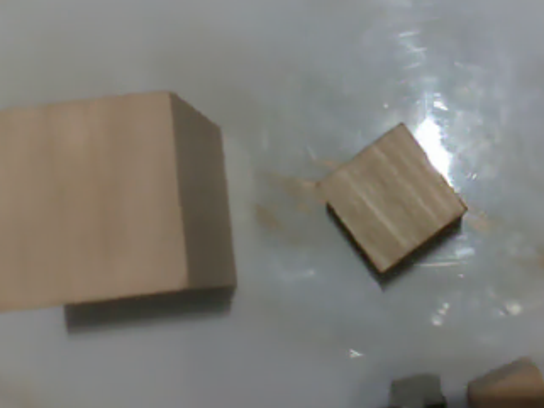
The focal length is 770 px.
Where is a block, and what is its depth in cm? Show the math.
Location: (104, 170)
Edge pixels: (94, 100), (115, 297)
Span in the image = √((115 − 94)² + (297 − 100)²) = 198 px
Actual span ≈ 4.9 cm
Distance = focal length × actual span ÷ span in the image = 770 × 4.9 ÷ 198 = 19.1 cm
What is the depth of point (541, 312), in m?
0.23
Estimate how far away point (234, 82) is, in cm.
23.8
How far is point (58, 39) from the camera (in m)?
0.24
